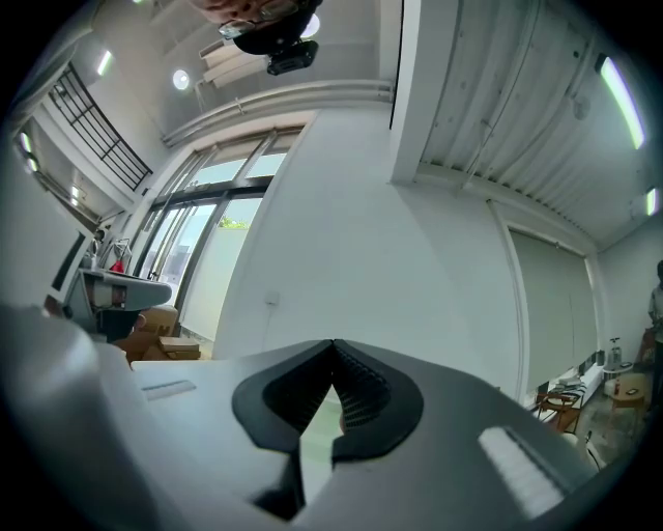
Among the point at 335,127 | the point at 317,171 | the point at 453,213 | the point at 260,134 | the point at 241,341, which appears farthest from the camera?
the point at 260,134

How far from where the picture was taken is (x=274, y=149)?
238.6 cm

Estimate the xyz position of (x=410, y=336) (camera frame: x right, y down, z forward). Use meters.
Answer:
(0.458, 0.436, 0.825)

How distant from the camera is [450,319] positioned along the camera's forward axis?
2.726ft

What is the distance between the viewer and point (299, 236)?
1.15 meters

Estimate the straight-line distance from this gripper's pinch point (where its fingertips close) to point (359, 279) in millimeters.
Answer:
899

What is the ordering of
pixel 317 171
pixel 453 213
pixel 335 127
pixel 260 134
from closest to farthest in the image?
pixel 453 213
pixel 317 171
pixel 335 127
pixel 260 134

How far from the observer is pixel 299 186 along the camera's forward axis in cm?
136.4

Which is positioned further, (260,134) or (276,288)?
(260,134)

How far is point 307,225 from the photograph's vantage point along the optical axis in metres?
1.18

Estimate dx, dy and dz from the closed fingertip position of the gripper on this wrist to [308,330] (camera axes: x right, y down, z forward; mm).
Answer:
(-145, 353, 789)

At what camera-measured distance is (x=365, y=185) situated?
1.30 meters

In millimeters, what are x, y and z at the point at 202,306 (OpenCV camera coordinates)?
(-1403, 467, 1362)

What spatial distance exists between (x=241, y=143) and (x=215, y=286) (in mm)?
3261

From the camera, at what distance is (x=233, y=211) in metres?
1.84

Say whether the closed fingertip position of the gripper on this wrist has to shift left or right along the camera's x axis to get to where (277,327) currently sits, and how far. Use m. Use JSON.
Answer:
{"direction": "left", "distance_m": 0.348}

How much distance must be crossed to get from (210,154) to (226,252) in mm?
3310

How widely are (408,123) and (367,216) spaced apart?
73.2 cm

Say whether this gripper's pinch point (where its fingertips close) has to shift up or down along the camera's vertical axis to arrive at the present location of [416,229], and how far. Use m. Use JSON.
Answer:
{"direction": "up", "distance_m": 0.304}

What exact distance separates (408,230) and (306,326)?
3.199 feet

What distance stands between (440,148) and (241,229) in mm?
2234

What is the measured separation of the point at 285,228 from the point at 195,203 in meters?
2.17

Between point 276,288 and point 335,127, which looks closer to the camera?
point 276,288

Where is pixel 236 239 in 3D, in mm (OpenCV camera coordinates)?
(-1112, -274, 1627)

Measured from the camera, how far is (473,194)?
46.33 inches

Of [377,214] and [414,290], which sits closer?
[414,290]

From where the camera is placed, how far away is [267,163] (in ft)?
7.17
